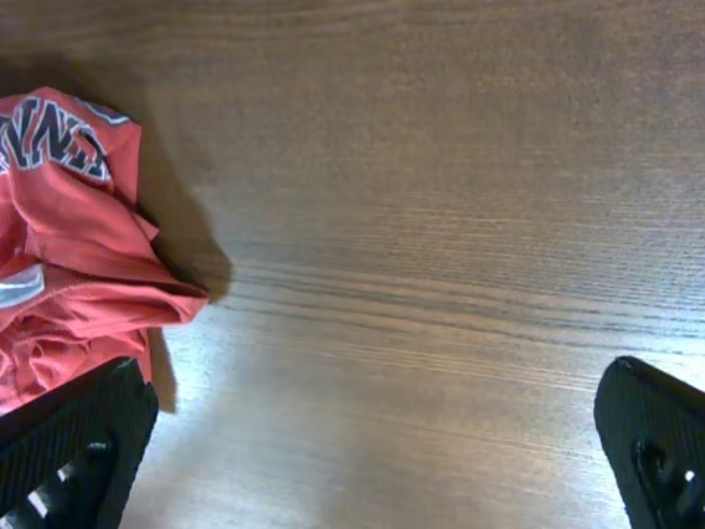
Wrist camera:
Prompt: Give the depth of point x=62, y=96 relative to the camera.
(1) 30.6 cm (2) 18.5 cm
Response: 1

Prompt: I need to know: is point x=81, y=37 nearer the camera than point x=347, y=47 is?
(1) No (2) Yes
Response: 1

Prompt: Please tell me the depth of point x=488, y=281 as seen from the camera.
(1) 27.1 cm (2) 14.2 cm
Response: 1

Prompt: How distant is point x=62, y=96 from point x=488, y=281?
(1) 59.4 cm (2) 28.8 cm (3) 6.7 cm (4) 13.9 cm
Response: 2

